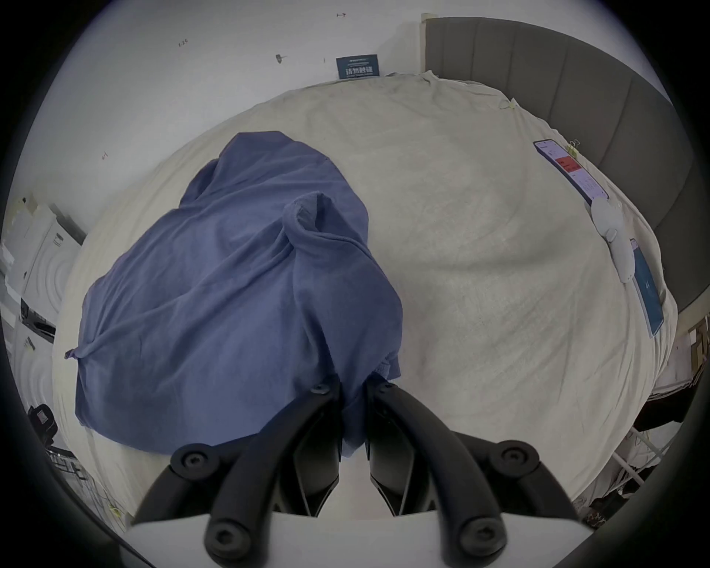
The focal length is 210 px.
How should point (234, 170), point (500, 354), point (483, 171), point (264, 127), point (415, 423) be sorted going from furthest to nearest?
1. point (264, 127)
2. point (234, 170)
3. point (483, 171)
4. point (500, 354)
5. point (415, 423)

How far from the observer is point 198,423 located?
0.118m

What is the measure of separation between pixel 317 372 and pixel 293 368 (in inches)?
0.65

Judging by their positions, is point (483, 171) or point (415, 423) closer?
point (415, 423)

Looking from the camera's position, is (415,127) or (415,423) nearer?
(415,423)

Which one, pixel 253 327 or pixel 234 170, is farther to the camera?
pixel 234 170

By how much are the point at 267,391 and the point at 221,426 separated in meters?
0.057

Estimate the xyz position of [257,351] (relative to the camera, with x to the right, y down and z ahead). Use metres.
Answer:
(-0.071, 0.049, 0.138)

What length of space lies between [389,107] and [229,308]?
43.7 cm

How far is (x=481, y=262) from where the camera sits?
153mm

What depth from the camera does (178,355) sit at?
14.0 centimetres

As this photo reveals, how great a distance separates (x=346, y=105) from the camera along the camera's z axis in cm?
34.7

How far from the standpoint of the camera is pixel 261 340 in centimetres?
14.0

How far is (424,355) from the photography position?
13.1 centimetres

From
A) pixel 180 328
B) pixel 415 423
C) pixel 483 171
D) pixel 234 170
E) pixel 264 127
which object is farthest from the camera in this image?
pixel 264 127

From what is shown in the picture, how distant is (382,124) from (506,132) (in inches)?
8.83

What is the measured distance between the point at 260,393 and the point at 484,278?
7.47 inches

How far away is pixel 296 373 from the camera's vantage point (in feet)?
0.402

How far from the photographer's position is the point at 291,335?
0.136 metres

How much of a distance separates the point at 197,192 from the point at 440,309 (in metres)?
0.330

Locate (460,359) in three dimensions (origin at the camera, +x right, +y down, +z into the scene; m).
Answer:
(0.072, 0.051, 0.126)

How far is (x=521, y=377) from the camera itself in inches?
4.37

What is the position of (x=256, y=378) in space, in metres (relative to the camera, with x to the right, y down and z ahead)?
(-0.071, 0.067, 0.130)
